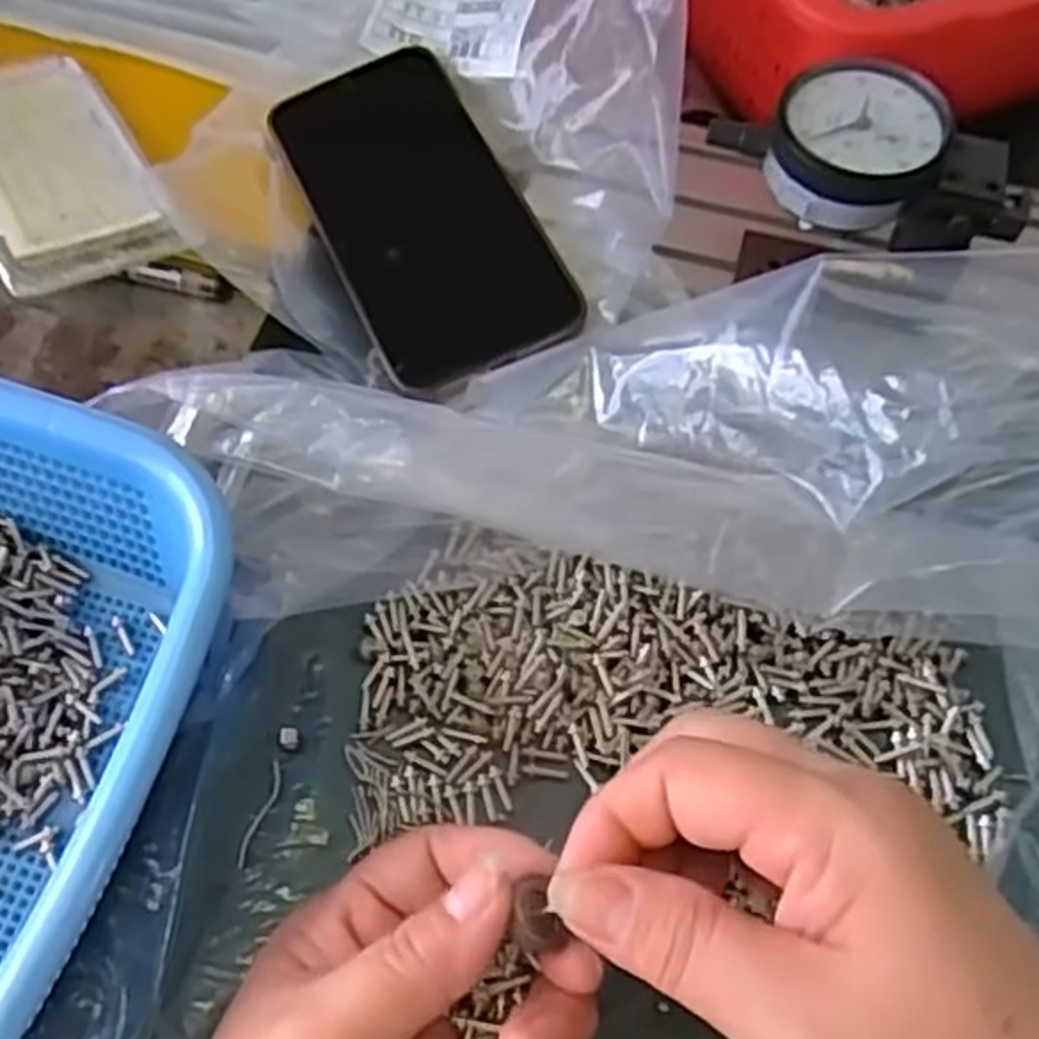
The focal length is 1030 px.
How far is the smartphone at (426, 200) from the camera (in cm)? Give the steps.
Opposite edges: (355, 67), (499, 368)
Physical span parallel to the image plane: about 13.3 cm
Apparent span = sqrt((499 - 355)^2 + (368 - 67)^2) = 334 px
Distance = focal length * physical span / apparent span = 1030 * 13.3 / 334 = 41.0 cm
